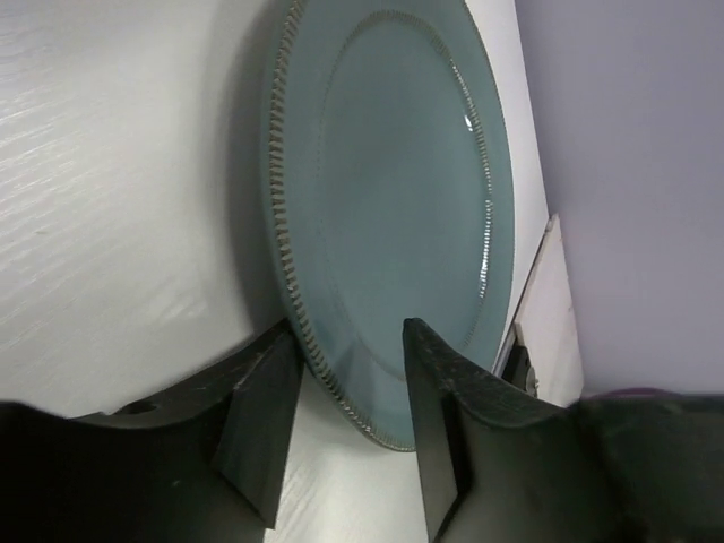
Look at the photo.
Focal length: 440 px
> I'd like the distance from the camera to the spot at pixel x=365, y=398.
16.1 cm
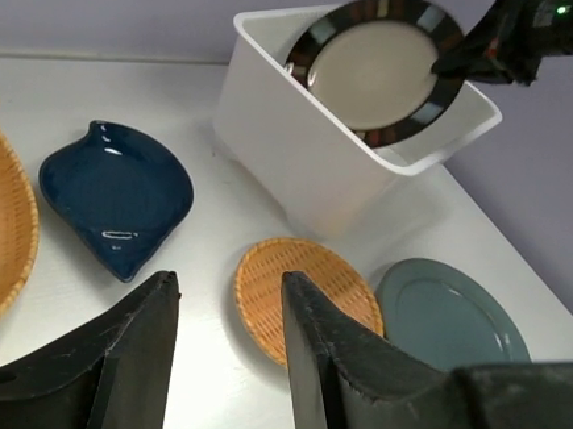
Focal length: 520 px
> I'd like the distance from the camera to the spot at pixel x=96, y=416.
7.1 cm
